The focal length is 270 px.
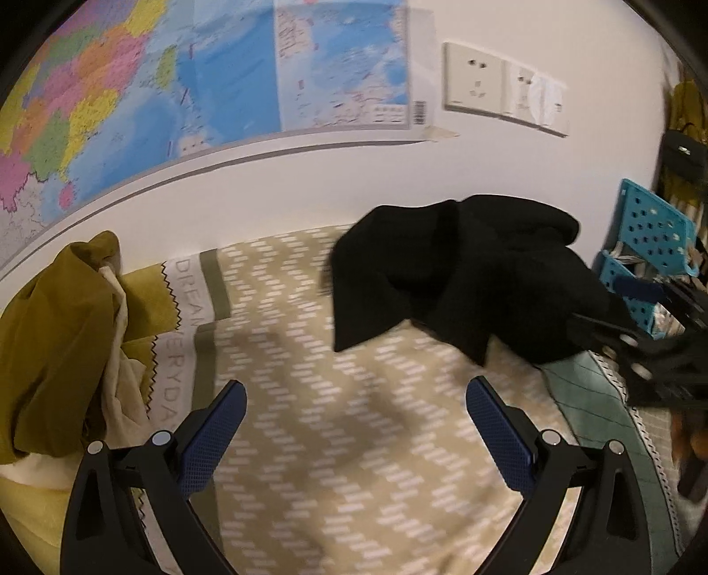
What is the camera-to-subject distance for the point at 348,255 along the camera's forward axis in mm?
241

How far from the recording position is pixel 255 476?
0.480 feet

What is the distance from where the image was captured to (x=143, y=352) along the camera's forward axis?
0.746 ft

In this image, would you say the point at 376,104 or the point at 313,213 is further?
the point at 313,213

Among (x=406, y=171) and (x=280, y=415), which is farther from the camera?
(x=406, y=171)

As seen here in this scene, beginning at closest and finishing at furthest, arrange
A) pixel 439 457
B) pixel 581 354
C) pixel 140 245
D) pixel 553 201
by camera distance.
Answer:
1. pixel 439 457
2. pixel 581 354
3. pixel 140 245
4. pixel 553 201

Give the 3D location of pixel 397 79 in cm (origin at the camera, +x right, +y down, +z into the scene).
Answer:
(4.2, -21.8, 19.7)

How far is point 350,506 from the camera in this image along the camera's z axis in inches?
5.25

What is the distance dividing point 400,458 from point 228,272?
9.85 inches

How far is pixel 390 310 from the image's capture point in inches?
9.17

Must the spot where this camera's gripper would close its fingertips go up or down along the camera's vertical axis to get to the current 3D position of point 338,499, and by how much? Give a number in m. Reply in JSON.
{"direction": "down", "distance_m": 0.085}

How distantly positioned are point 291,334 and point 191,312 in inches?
5.65

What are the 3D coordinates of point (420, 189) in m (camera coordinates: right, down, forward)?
(0.079, -0.137, 0.300)

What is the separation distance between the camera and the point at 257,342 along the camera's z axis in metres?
0.24

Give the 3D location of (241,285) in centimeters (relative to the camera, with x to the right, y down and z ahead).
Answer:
(-12.6, -2.0, 28.9)

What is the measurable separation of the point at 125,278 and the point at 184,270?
0.09m

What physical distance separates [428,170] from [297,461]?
31.6 centimetres

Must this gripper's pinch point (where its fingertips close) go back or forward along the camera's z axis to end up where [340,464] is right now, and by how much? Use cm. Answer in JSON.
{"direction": "forward", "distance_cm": 2.5}

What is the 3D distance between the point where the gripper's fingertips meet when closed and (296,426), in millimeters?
82

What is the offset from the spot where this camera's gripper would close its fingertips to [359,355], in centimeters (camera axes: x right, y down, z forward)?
(0.5, 0.8, 9.1)

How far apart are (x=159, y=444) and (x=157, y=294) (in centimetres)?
27.8

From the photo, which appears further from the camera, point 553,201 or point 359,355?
point 553,201

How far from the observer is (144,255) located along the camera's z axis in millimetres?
247

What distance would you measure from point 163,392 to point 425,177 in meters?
0.36

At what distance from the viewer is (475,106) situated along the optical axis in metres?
0.24

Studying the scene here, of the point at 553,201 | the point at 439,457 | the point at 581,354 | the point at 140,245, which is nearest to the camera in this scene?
the point at 439,457

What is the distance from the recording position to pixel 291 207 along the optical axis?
273mm
